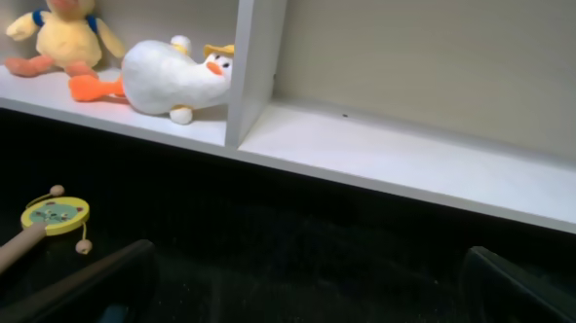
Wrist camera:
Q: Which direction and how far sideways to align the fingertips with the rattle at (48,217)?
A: left: 235mm
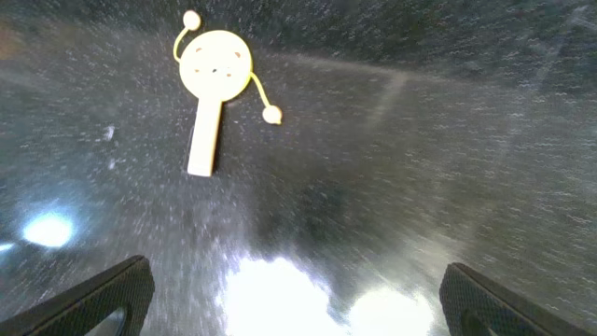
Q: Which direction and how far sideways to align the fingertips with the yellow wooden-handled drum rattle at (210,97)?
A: left: 58mm
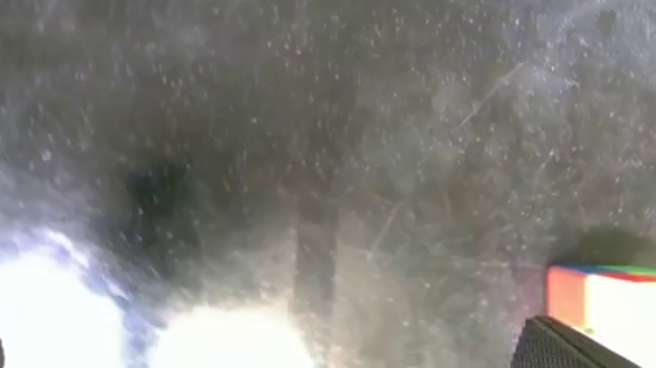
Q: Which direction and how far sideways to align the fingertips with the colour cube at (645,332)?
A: right: 150mm
